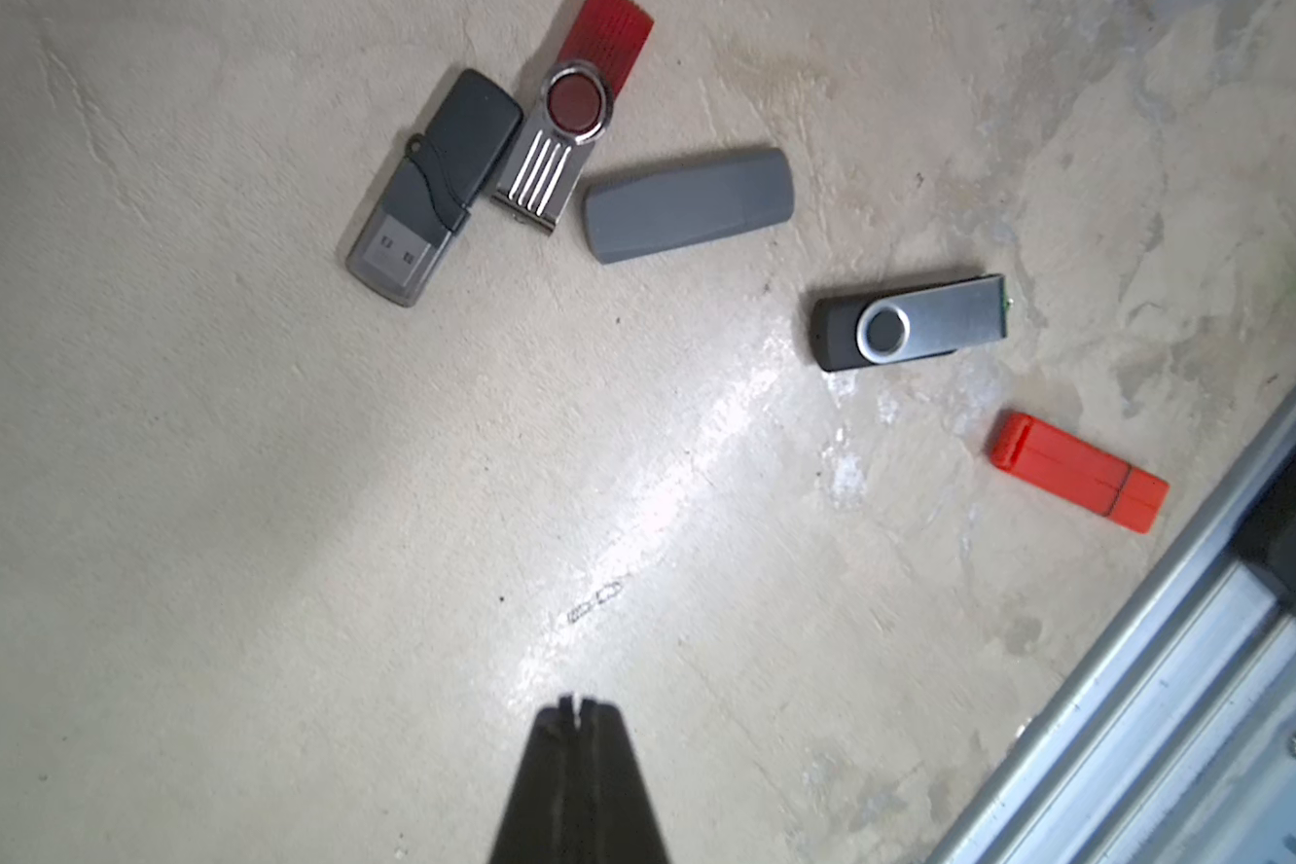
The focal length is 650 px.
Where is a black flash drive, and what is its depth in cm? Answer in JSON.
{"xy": [422, 211], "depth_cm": 15.2}
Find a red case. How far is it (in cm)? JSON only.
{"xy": [1038, 454], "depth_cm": 18.9}
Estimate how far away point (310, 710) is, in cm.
17.2
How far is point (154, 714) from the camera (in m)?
0.166
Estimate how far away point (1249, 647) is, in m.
0.219
